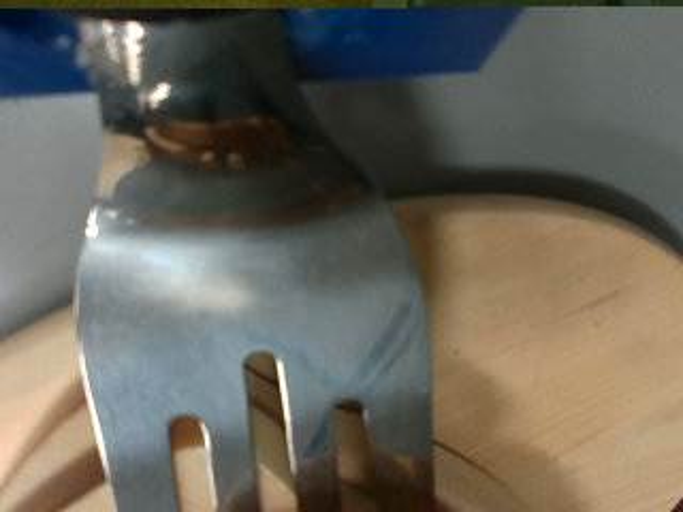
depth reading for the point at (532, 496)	13cm.
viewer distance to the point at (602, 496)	14cm.
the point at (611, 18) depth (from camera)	11cm.
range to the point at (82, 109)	11cm.
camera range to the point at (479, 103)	11cm.
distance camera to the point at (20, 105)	11cm.
